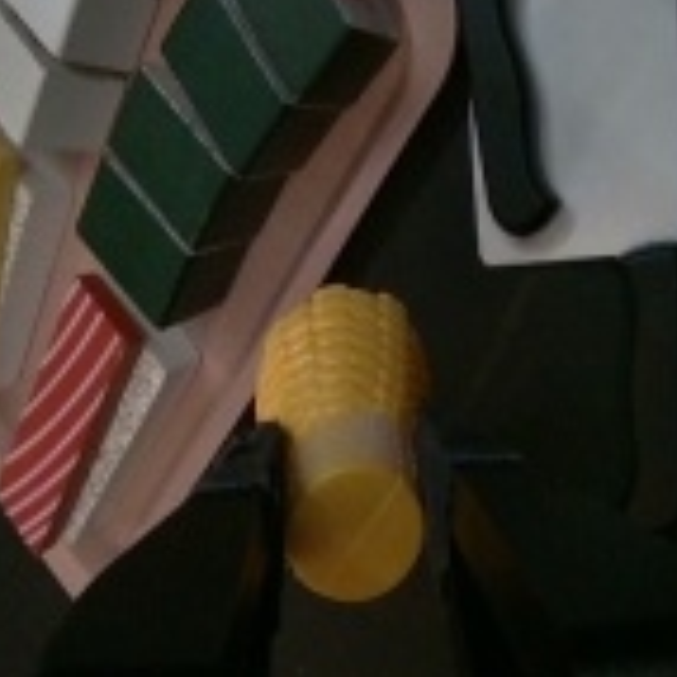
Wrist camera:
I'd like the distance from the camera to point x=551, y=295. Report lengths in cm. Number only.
19.9
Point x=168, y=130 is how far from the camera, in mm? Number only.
196
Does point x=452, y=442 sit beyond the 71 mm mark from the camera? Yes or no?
Yes
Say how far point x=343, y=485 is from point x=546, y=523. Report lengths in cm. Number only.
3.6
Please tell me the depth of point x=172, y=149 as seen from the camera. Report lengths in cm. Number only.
19.7
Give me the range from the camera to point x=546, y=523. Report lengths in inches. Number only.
3.8
